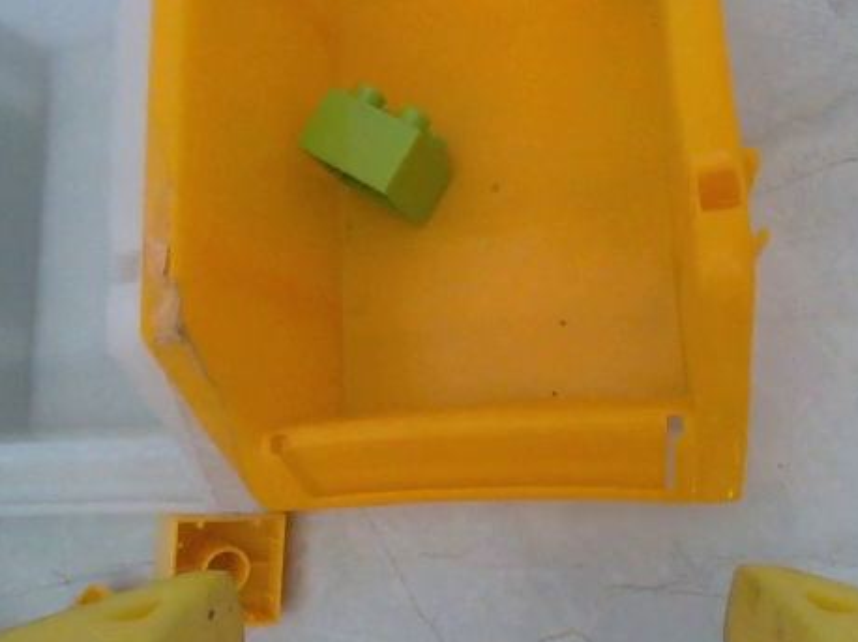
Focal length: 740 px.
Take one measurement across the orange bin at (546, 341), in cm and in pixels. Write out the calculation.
True size ≈ 12.0 cm
Edges: (148, 193), (746, 193)
Size in pixels = 746 − 148 = 598 px
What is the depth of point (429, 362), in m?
0.214
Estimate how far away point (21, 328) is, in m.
0.254
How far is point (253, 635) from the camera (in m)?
0.223
